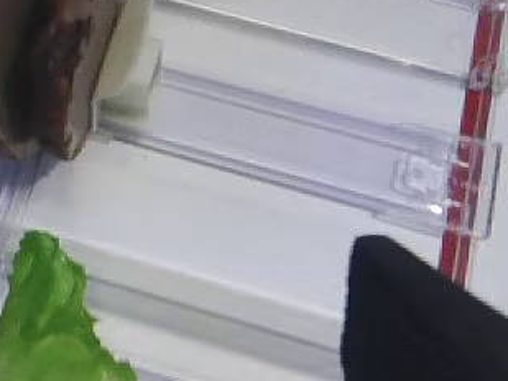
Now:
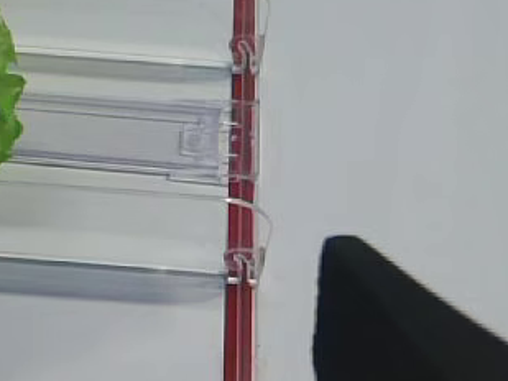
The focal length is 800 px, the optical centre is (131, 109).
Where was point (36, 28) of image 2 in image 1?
[176, 257]
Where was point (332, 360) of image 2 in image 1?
on the gripper
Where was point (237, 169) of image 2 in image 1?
out of view
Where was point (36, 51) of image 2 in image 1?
[172, 296]
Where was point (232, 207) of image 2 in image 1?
out of view
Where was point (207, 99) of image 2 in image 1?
out of view
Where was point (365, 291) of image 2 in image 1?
on the gripper
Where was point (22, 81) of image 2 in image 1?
out of view
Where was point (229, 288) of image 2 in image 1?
out of view
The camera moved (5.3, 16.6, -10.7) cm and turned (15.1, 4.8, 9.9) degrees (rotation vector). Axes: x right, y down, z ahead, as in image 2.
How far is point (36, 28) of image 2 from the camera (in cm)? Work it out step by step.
Same point in image 1: (176, 257)
Lens distortion: small
With the camera's turn undone = (176, 257) rotated by (-15.1, -4.8, -9.9) degrees = (156, 485)
Disparity in y = 485 - 28 = 457 px
Pixels from centre = 485 - 109 = 376 px
Depth = (focal length · move down - pixels from centre · move ahead) / disparity = (800 · 16.6 - 376 · (-10.7)) / 457 = (13280 - (-4023.2)) / 457 = 17303.2 / 457 = 37.9 cm
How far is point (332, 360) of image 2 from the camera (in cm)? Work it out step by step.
Same point in image 1: it moves with the camera, so can't triangulate
Depth by eye ≈ 11.3 cm
